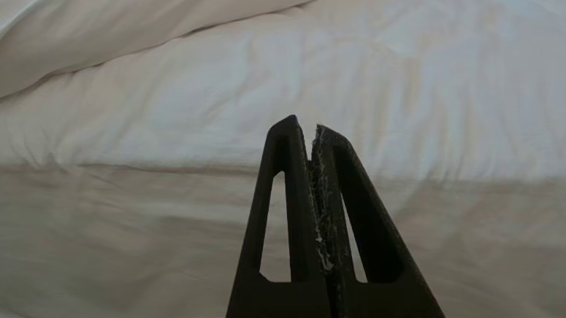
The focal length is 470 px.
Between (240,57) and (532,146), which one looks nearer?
(532,146)

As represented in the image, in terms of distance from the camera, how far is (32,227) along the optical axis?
1.343 ft

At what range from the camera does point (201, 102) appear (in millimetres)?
377

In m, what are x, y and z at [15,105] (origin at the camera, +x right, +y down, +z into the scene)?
(-0.217, -0.044, 0.378)

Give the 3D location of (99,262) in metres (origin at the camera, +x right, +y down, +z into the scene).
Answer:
(-0.167, 0.094, 0.426)

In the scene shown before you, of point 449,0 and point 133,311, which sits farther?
point 449,0

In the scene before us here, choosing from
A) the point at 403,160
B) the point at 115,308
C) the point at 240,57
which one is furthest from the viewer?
the point at 115,308

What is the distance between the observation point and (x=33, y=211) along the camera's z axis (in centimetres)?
39.8

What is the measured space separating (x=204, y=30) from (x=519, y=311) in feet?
1.233

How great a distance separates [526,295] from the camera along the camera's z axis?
0.407m

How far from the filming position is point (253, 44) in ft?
1.352

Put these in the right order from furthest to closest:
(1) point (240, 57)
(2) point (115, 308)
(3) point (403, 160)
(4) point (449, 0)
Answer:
1. (4) point (449, 0)
2. (2) point (115, 308)
3. (1) point (240, 57)
4. (3) point (403, 160)

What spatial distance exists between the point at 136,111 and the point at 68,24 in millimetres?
84

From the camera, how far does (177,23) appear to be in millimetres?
408

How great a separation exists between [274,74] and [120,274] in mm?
230

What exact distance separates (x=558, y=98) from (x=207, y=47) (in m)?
0.293

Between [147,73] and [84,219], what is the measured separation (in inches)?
5.35

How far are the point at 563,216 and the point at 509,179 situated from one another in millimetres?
54

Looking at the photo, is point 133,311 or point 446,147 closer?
point 446,147

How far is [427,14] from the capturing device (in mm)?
477

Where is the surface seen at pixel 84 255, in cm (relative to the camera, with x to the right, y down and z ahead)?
(-18.0, 8.7, 42.3)

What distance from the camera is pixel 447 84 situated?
397 mm

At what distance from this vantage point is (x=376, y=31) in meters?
0.456
